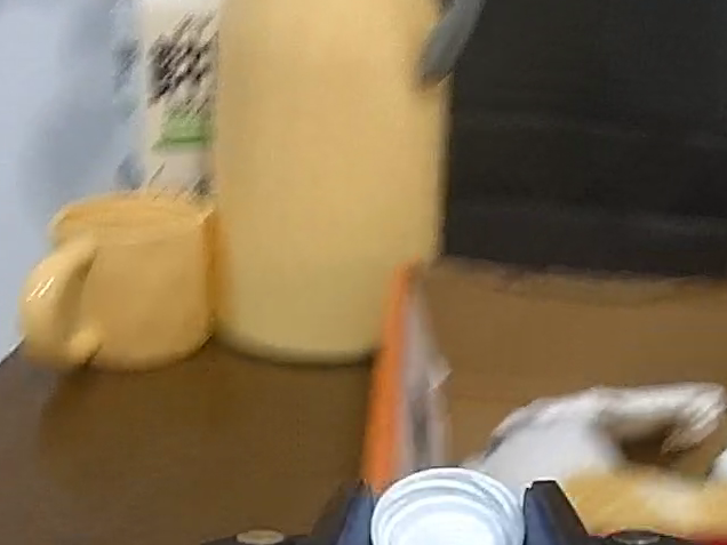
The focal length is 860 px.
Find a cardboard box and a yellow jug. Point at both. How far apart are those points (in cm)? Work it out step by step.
Cardboard box: pixel (478, 339), depth: about 44.5 cm
Yellow jug: pixel (338, 41), depth: about 43.4 cm
Gap in the image plane: about 17.3 cm
Depth gap = 44.5 - 43.4 = 1.1 cm
Distance = sqrt(gap in the image plane^2 + depth gap^2) = sqrt(17.3^2 + 1.1^2) = 17.3 cm
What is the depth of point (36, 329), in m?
0.399
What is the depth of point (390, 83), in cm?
44.8
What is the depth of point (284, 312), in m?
0.476
